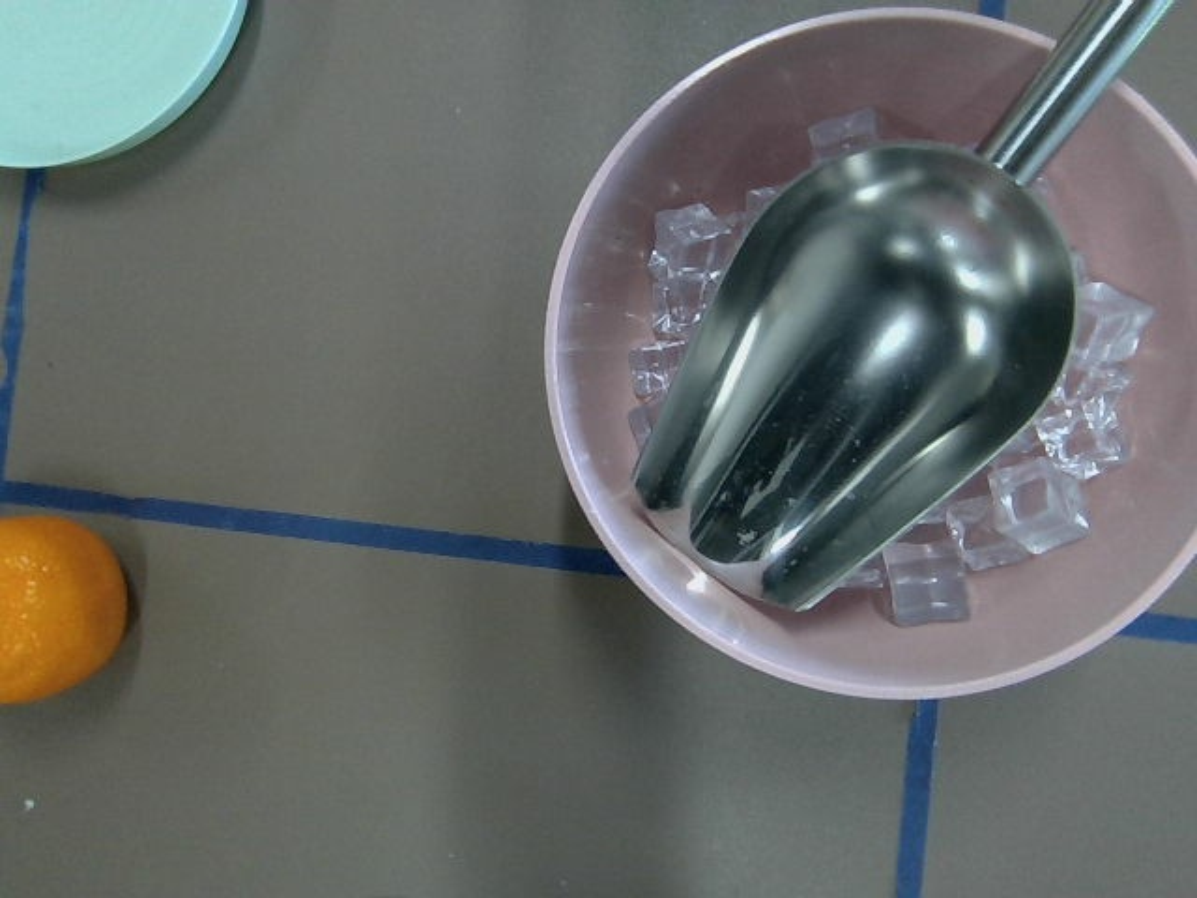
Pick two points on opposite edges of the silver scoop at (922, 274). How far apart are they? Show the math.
Actual size ≈ 9.1 cm
Endpoints: (821, 167), (1042, 400)
Size in pixels = √((1042 − 821)² + (400 − 167)²) = 321 px
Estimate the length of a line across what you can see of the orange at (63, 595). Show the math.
Actual size ≈ 6.7 cm
Endpoints: (63, 519), (63, 689)
Size in pixels = 689 − 519 = 170 px
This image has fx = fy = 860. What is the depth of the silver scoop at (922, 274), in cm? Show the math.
Depth = focal length × actual size / size in pixels = 860 × 9.1 / 321 = 24.4 cm
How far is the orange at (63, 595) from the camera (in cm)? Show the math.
Depth = focal length × actual size / size in pixels = 860 × 6.7 / 170 = 33.9 cm
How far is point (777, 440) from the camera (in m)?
0.270
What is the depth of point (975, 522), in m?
0.291
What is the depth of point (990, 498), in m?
0.290
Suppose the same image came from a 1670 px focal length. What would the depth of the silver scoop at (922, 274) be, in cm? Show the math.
Depth = focal length × actual size / size in pixels = 1670 × 9.1 / 321 = 47.3 cm
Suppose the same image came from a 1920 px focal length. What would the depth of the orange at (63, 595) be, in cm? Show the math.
Depth = focal length × actual size / size in pixels = 1920 × 6.7 / 170 = 75.7 cm
